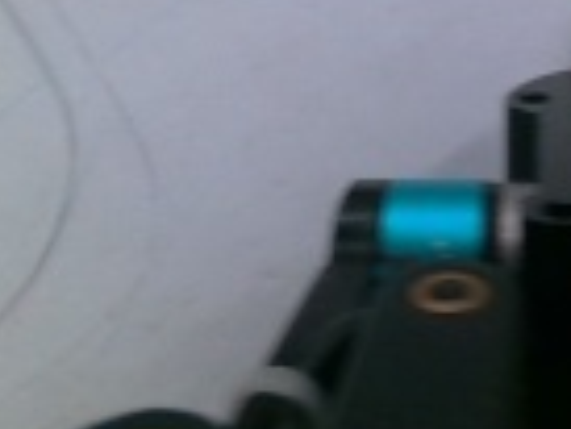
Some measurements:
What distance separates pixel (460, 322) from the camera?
Approx. 6.7 cm.

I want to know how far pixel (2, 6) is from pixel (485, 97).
Approx. 6.8 cm.

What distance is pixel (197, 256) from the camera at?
Approx. 11.7 cm.

